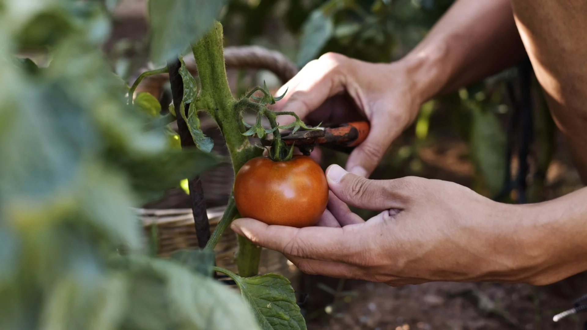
As seen in the photo, which lies farther from the camera: the ripe red tomato at 281,191 or point 428,52? Point 428,52
What depth does the camera see the tomato plant stalk at (mm)? Approximately 577 mm
Identify whichever of point 47,187 and the pruning shears lies farther from the camera. The pruning shears
